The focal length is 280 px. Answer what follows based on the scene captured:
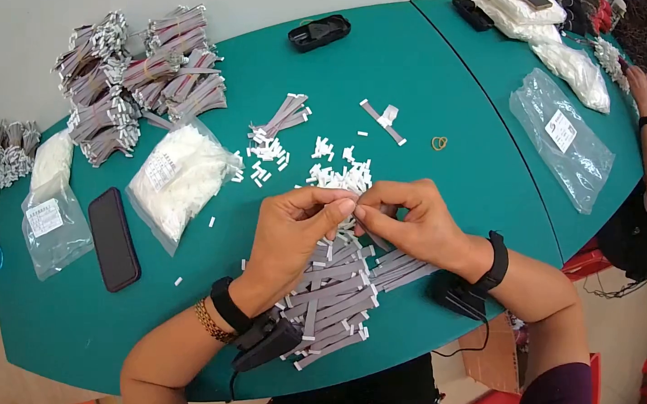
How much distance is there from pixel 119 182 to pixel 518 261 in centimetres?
58.2

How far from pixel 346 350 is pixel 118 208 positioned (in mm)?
384

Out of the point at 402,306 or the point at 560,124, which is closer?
the point at 402,306

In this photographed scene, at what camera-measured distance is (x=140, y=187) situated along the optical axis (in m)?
0.34

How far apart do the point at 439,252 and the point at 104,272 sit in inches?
17.81

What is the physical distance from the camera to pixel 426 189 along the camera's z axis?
0.24 metres

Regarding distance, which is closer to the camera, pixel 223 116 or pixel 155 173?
pixel 155 173

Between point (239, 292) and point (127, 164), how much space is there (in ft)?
1.05

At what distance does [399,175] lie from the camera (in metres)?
0.36

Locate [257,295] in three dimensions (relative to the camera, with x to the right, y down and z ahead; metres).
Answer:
(-0.057, 0.084, 0.234)

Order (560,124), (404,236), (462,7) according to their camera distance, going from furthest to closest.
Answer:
(462,7) → (560,124) → (404,236)

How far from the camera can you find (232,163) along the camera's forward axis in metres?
0.37

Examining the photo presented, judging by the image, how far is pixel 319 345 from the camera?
0.29 metres

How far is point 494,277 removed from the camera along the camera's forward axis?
0.25 metres

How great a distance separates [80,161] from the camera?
0.39 meters

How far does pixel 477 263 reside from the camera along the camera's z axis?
24.5 centimetres

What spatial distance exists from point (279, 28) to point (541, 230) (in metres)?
0.57

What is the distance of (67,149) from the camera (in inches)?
14.86

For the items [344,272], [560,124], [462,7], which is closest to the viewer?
[344,272]

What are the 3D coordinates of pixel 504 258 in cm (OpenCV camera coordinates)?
(19.5, 6.6, 25.1)

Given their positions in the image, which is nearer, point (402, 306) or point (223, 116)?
point (402, 306)

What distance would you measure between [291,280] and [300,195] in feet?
0.26

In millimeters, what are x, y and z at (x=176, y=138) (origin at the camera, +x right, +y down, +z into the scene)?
(-216, -89, 363)
